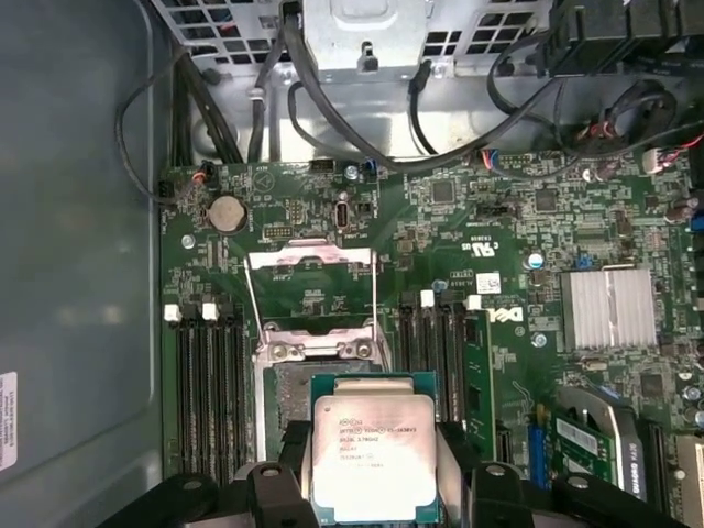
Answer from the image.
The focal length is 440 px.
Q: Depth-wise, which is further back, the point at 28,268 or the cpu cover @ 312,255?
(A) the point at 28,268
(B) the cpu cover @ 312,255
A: B
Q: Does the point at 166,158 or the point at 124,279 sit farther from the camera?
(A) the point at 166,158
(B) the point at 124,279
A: A
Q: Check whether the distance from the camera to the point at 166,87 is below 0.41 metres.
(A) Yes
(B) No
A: A
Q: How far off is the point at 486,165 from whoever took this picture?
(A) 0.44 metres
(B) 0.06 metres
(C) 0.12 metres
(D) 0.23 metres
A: D
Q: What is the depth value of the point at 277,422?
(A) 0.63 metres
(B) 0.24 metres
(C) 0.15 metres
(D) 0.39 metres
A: B
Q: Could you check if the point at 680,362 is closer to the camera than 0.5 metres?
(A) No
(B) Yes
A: B
